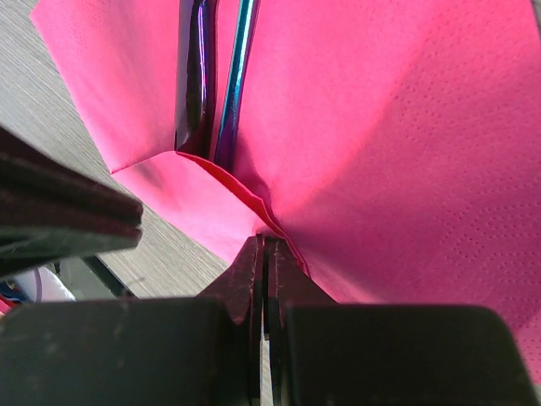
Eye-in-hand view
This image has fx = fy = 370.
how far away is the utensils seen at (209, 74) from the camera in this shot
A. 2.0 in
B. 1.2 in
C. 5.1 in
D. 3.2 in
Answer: C
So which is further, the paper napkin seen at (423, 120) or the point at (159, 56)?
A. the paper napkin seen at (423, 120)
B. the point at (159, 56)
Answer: B
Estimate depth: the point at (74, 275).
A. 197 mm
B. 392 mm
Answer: B
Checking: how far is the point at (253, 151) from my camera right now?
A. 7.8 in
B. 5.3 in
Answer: B
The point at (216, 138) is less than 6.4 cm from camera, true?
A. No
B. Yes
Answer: A
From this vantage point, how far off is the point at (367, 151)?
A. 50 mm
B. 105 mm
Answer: B
